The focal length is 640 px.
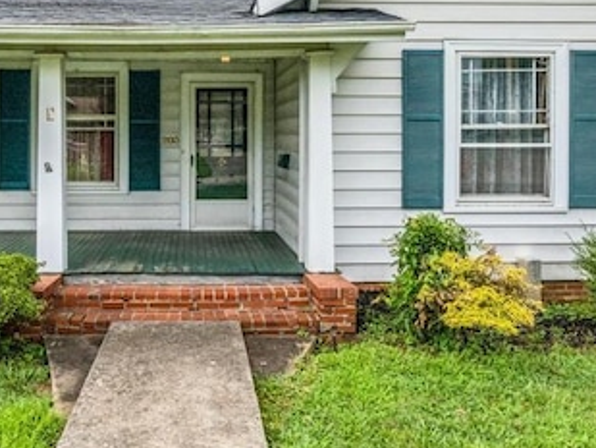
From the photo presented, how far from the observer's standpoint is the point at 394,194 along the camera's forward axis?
20.5 ft

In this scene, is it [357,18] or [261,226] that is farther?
[261,226]

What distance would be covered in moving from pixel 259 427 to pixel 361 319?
2.28 m

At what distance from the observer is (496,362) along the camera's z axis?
16.6 feet

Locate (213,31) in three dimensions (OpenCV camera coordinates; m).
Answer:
(-0.68, -1.54, 4.92)

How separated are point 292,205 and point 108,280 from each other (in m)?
2.12

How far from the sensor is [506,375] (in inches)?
190

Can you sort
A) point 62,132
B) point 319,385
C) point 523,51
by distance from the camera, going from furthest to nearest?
point 523,51 > point 62,132 > point 319,385

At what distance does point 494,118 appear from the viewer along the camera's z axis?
21.0 ft

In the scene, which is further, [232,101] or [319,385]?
[232,101]

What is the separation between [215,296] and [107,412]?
1.84 metres

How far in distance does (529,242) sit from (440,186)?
41.2 inches

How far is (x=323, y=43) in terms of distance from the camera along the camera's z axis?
528 cm

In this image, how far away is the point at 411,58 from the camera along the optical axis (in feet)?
19.9

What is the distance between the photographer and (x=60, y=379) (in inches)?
172

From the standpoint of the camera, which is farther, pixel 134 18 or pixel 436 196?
pixel 436 196

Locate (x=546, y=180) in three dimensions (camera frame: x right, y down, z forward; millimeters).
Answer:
(2374, -460, 6569)

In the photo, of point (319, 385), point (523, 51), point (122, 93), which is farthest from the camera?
point (122, 93)

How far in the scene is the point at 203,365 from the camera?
4.46m

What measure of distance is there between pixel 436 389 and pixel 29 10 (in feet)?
14.4

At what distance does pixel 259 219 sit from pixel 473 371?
359cm

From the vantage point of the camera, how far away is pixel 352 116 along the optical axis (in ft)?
20.0

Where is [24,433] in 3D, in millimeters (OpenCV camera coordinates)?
(-1544, 1165, 3581)
